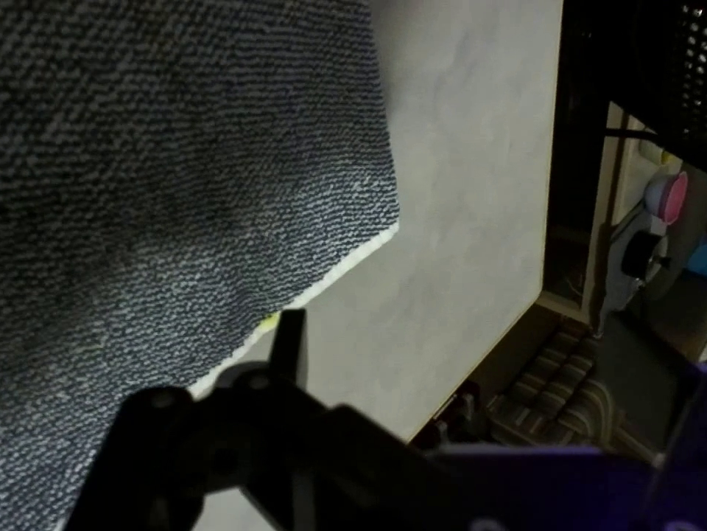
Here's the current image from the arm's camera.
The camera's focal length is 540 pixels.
(1) Depth to the surface at (613, 271), please. (Unit: centimetres) Answer in a sentence.
Solution: The depth at the surface at (613, 271) is 202.2 cm.
(2) In terms of distance from the camera, does the surface at (115, 148) exceed the surface at (169, 375)?
Solution: No
(3) Looking at this photo, what's the depth of the towel seen at (105, 184)? (Unit: centimetres) Answer in a sentence.
Solution: Measured from the camera, the towel seen at (105, 184) is 16.6 cm away.
(4) Is the surface at (419, 290) farther from the camera than the surface at (7, 43), or is it the other way around? Answer in a sentence.
Solution: Between the surface at (419, 290) and the surface at (7, 43), the more distant from the lens is the surface at (419, 290).
(5) Please compare the surface at (297, 108) and the surface at (331, 332) and say which is nearer to the camera. Answer in a sentence.
Solution: Of the surface at (297, 108) and the surface at (331, 332), the shallower in depth is the surface at (297, 108).
